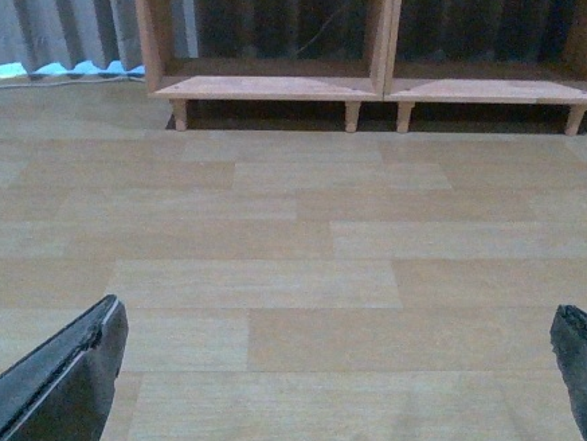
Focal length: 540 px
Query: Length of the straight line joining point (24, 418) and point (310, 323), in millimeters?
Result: ~772 mm
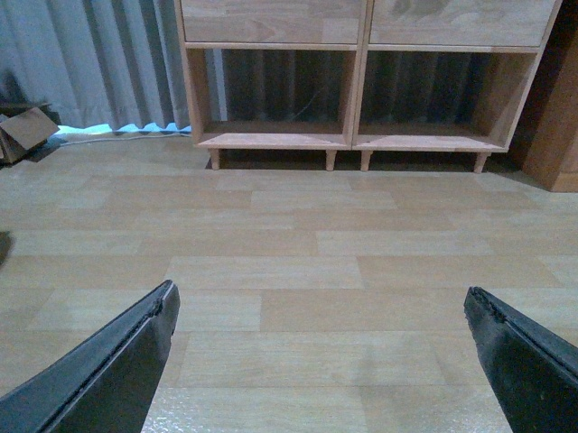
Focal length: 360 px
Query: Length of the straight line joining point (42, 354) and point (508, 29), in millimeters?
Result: ~1581 mm
